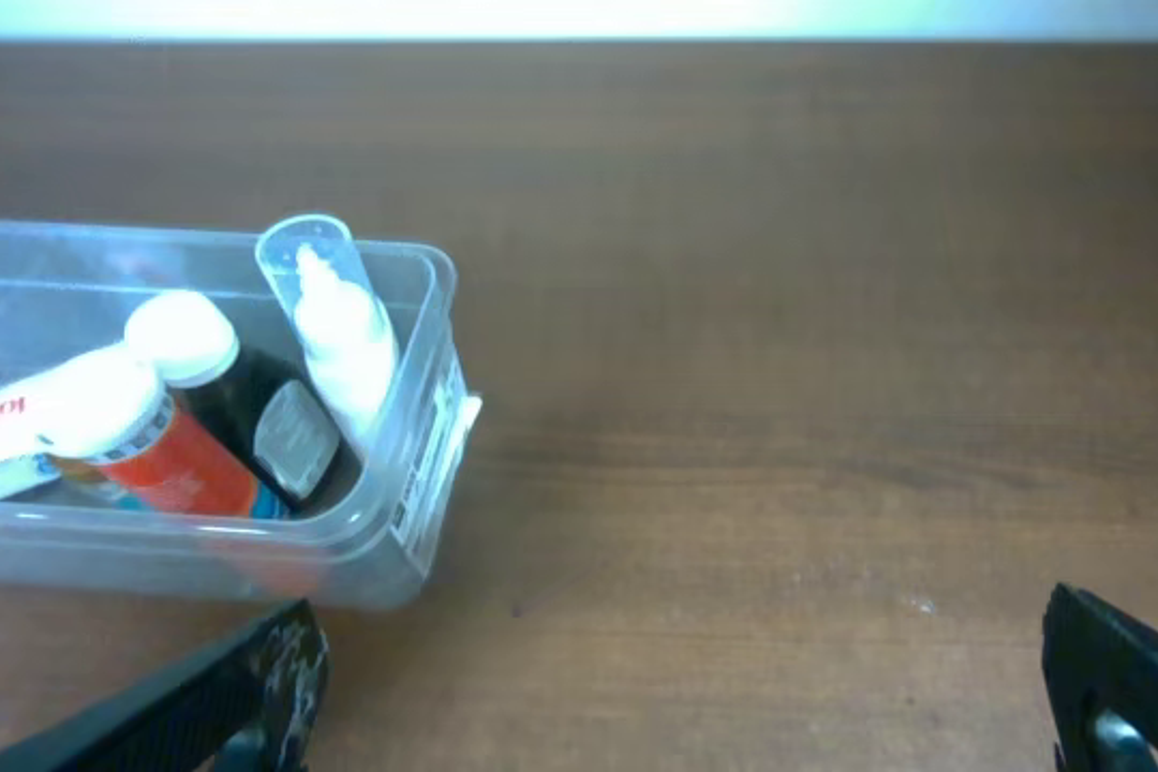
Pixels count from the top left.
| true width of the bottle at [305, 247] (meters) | 0.031 |
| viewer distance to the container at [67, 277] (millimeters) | 312 |
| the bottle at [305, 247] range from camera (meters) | 0.226 |
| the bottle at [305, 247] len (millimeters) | 71 |
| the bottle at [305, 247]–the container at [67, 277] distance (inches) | 6.9 |
